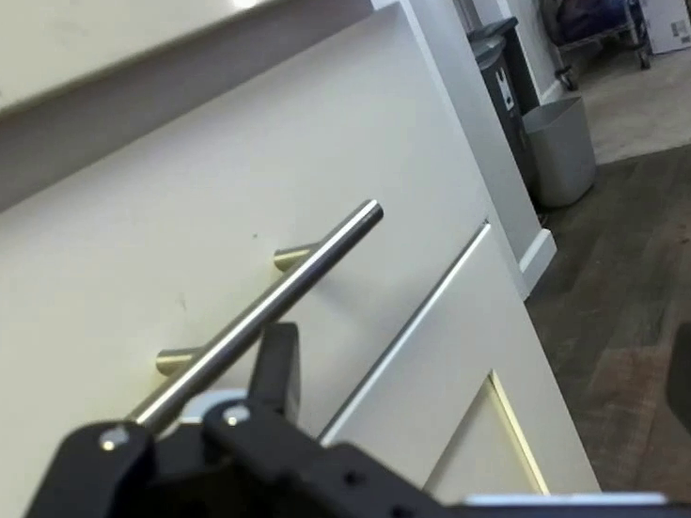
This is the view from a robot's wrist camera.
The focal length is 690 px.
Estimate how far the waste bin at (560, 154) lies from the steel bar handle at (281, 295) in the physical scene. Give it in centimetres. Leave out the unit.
198.2

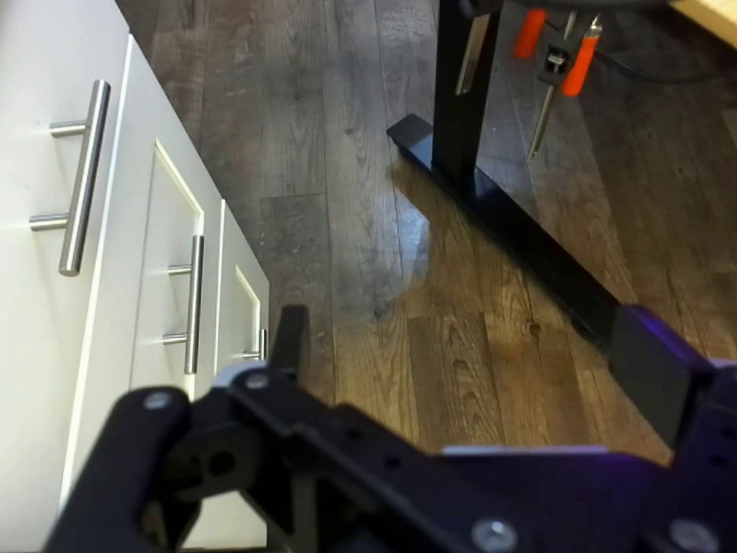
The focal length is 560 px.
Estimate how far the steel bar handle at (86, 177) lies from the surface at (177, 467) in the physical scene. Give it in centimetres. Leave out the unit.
32.1

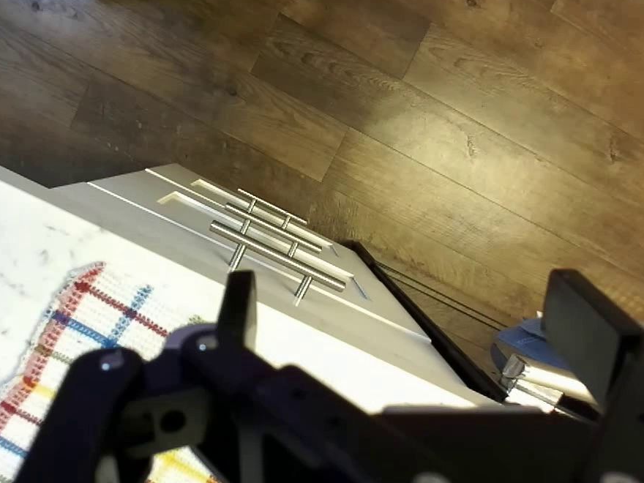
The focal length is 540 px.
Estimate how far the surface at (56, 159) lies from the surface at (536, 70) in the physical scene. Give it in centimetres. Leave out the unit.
117.2

